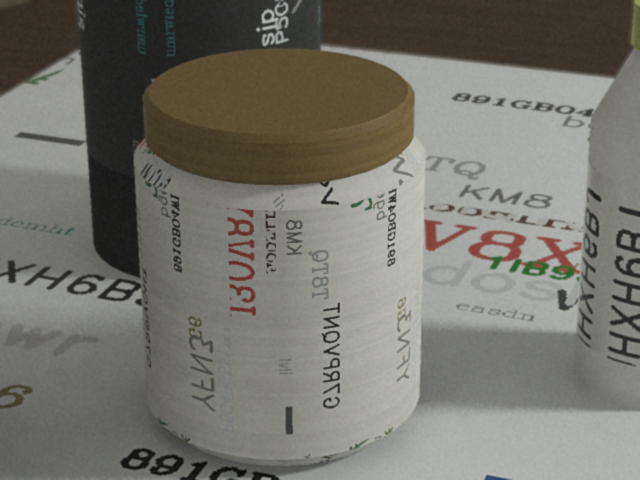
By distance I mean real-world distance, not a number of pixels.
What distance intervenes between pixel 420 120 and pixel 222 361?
0.307m

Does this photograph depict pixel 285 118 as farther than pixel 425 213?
No

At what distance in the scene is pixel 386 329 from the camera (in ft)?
1.544

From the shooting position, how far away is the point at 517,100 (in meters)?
0.772

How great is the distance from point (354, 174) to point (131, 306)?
0.155 m

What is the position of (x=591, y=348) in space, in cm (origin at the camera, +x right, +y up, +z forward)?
(8.6, -3.4, 51.5)

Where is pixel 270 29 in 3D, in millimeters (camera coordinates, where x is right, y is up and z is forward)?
(-17, 72, 561)

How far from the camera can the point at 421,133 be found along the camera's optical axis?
73.2 cm

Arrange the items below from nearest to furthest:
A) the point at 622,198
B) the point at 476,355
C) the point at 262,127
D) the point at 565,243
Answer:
the point at 262,127
the point at 622,198
the point at 476,355
the point at 565,243

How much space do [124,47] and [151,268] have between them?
11.8 cm

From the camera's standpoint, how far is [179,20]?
0.551m

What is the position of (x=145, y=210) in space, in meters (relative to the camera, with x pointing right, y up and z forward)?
(-0.050, 0.008, 0.466)

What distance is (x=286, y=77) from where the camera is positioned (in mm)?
480

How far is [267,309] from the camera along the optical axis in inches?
17.85

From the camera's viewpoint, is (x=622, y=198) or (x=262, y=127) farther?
(x=622, y=198)

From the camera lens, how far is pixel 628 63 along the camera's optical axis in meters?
0.488

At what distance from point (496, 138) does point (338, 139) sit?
0.296m

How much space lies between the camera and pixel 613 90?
1.609 feet

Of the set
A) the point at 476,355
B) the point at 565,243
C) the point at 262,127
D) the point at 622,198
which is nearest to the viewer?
the point at 262,127

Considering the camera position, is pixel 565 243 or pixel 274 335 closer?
pixel 274 335

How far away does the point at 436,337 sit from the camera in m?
0.555

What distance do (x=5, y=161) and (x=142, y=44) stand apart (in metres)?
0.167

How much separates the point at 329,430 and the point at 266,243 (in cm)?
6.3
